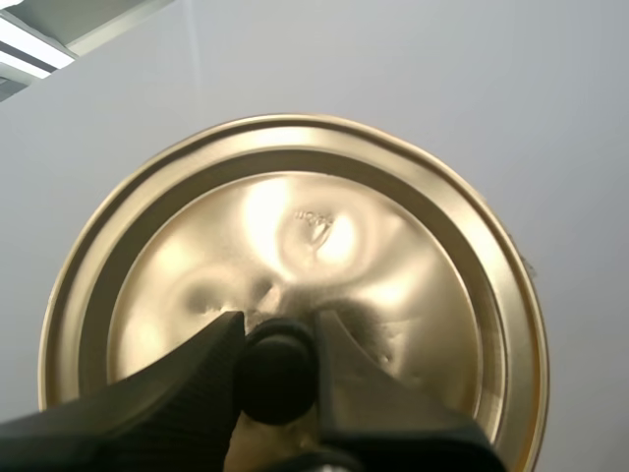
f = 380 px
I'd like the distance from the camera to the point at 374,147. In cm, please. 13.5 centimeters
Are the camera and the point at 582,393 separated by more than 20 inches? no
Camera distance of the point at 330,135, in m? 0.136 meters
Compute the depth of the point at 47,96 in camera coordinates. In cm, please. 30.5 centimeters
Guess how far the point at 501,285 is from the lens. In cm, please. 13.1 centimeters
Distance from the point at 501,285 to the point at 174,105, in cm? 27.6 centimeters
